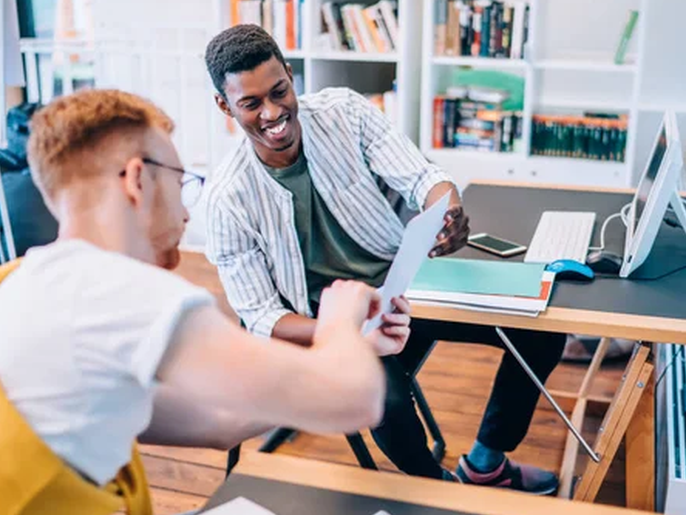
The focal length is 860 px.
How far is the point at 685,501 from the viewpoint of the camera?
1761mm

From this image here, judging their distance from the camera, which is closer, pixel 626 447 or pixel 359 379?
pixel 359 379

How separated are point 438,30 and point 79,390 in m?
3.14

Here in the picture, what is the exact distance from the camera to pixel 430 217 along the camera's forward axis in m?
1.44

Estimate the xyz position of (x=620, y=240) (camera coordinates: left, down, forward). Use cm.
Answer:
(-68, -4, 210)

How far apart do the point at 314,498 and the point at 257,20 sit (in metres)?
3.11

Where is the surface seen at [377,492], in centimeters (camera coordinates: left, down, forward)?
(-4, 30, 108)

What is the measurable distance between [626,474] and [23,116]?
121 inches

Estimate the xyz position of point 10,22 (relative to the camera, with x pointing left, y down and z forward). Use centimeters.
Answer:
(108, -76, 280)

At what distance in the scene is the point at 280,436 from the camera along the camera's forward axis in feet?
7.97

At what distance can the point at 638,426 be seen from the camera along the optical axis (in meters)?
2.25

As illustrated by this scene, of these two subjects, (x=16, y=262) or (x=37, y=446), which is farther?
(x=16, y=262)

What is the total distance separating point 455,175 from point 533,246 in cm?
183

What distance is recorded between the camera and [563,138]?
372 centimetres

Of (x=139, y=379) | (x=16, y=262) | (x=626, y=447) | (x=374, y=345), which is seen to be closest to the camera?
(x=139, y=379)

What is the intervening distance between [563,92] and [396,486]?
3612 millimetres

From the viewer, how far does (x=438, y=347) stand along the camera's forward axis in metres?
3.29

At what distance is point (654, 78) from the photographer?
13.6 ft

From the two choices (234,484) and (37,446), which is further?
(234,484)

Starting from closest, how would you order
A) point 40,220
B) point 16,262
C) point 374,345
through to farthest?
point 16,262
point 374,345
point 40,220

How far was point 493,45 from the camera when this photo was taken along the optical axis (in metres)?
3.65

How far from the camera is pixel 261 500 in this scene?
1086mm

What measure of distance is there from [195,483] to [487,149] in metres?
2.07
